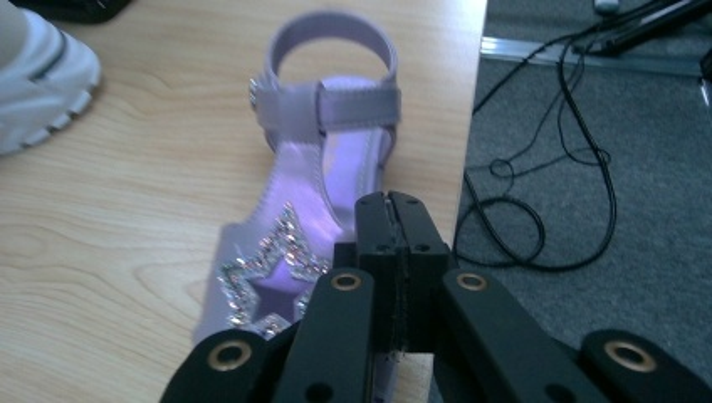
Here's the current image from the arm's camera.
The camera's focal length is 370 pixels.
Comparing how far point (x=528, y=46) and point (x=259, y=146) are from the camera, the farther is point (x=528, y=46).
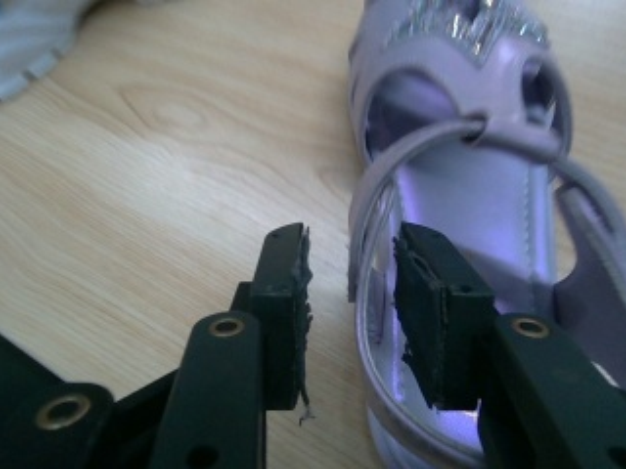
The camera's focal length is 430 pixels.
Comparing how far point (x=441, y=98) and point (x=276, y=290) are from the camera, the farther is point (x=441, y=98).
